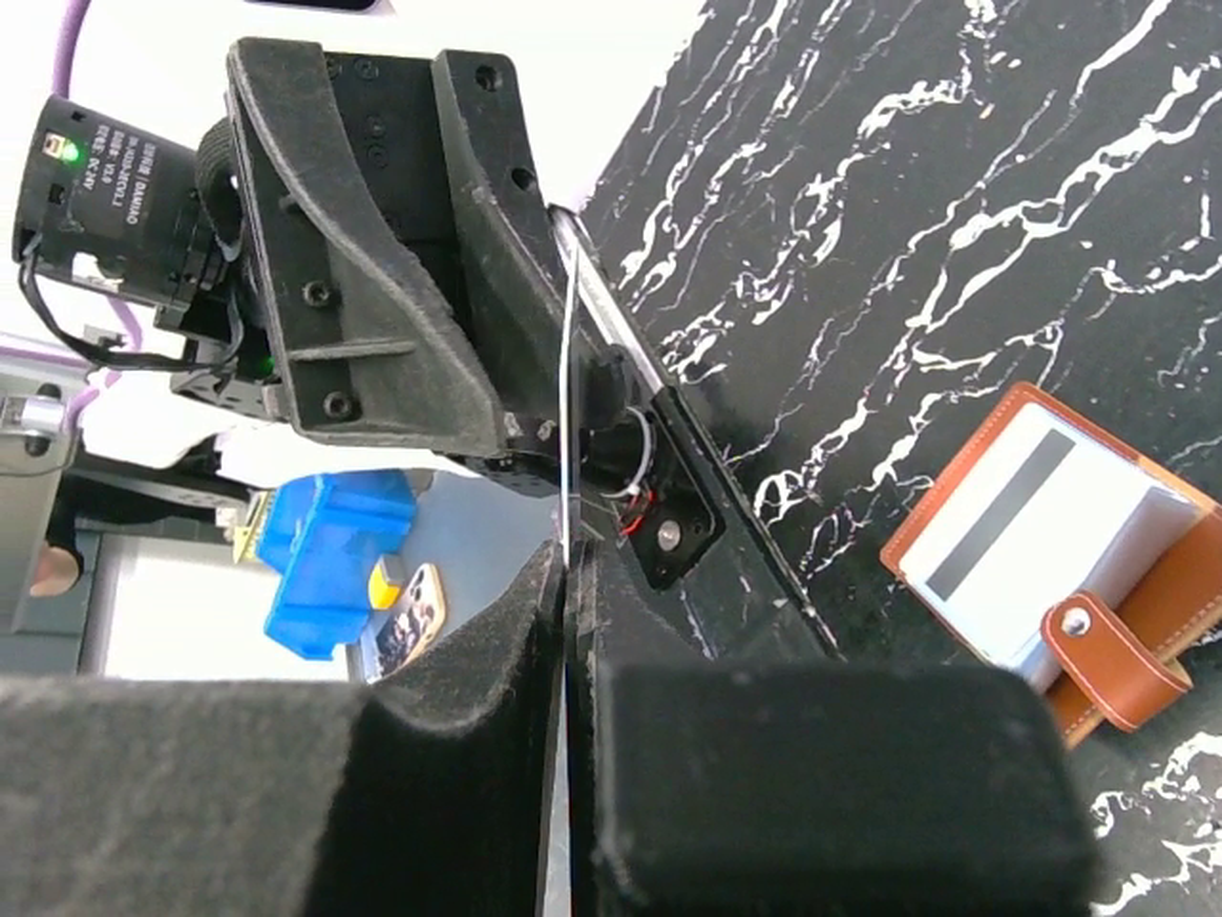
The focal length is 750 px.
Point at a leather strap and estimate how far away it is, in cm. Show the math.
Location: (1110, 663)
Endpoints: (1080, 688), (1133, 636)
Size in pixels = √((1133 - 1080)² + (688 - 636)²) = 74 px
Actual size ≈ 2.1 cm
Depth = focal length · actual size / size in pixels = 750 · 2.1 / 74 = 21.3 cm
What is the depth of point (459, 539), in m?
0.75
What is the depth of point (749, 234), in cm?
49.4
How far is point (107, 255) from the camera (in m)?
0.24
